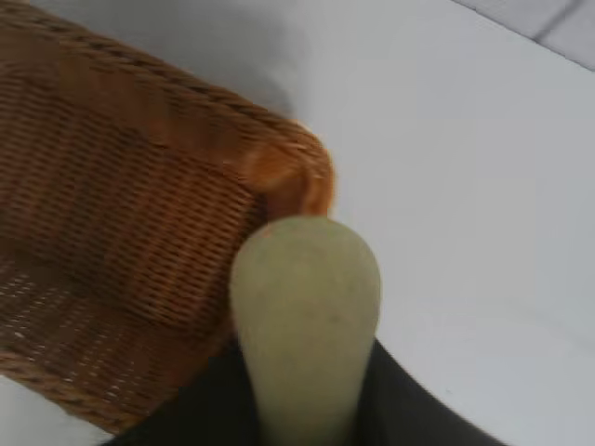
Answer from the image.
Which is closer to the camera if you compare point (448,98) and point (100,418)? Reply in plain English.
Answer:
The nearer one is point (100,418).
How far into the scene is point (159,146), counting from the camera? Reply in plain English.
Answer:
Looks like 32.1 cm.
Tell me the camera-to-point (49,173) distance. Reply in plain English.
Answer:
Maybe 32.4 cm.
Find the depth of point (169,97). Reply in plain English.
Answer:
Point (169,97) sits about 27.7 cm away.
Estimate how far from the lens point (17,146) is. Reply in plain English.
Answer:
Approximately 32.5 cm.
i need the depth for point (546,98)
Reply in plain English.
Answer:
Somewhere near 34.5 cm.
